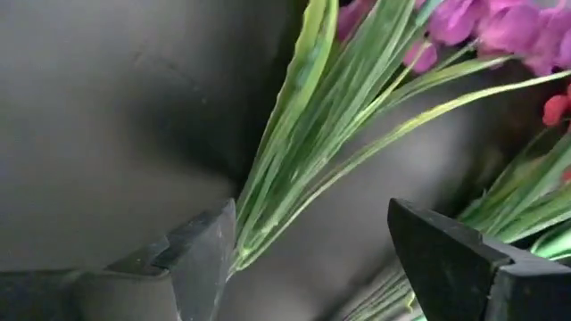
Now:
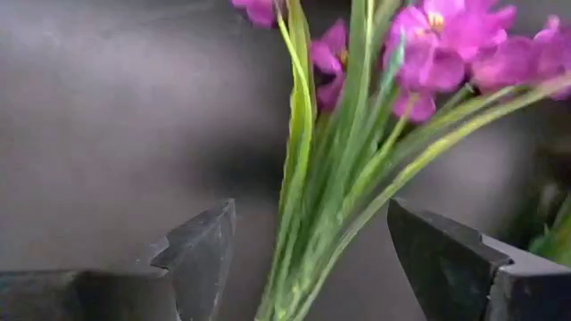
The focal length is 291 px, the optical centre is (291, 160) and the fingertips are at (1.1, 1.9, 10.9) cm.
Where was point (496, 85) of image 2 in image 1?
[493, 50]
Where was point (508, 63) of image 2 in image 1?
[513, 29]
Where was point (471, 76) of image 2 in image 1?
[476, 35]
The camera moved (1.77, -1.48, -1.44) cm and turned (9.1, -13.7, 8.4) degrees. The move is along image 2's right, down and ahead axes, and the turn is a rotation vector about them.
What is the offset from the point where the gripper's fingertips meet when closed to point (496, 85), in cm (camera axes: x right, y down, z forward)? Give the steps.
Same point in image 1: (493, 50)
Lens distortion: small
With the camera's turn undone = (493, 50) rotated by (-9.1, 13.7, -8.4) degrees = (581, 45)
Disparity in x = 581 - 496 = 85 px
Pixels from centre = 581 - 291 = 290 px
Depth = (focal length * move right - pixels from centre * move ahead) / disparity = (291 * 1.77 - 290 * (-1.44)) / 85 = (515.07 - (-417.6)) / 85 = 932.67 / 85 = 11.0 cm
Right of the camera: about 7.9 cm
Down from the camera: about -2.9 cm
Offset = (right, down, depth) - fingertips = (7.9, -2.9, 11.0) - (1.1, 1.9, 10.9) = (6.8, -4.8, 0.1) cm
Between the fingers? no
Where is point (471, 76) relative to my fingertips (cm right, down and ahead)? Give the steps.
Same point in image 1: (476, 35)
Lens distortion: small
With the camera's turn undone = (476, 35) rotated by (-9.1, 13.7, -8.4) degrees = (553, 35)
Disparity in x = 553 - 471 = 82 px
Pixels from centre = 553 - 291 = 262 px
Depth = (focal length * move right - pixels from centre * move ahead) / disparity = (291 * 1.77 - 262 * (-1.44)) / 82 = (515.07 - (-377.28)) / 82 = 892.35 / 82 = 10.9 cm
Right of the camera = (x - centre x) * depth / focal length = (471 - 291) * 10.9 / 291 = 6.7 cm
Down from the camera = (y - centre y) * depth / focal length = (76 - 160) * 10.9 / 291 = -3.1 cm
Offset = (right, down, depth) - fingertips = (6.7, -3.1, 10.9) - (1.1, 1.9, 10.9) = (5.6, -5.0, 0.0) cm
Between the fingers? no
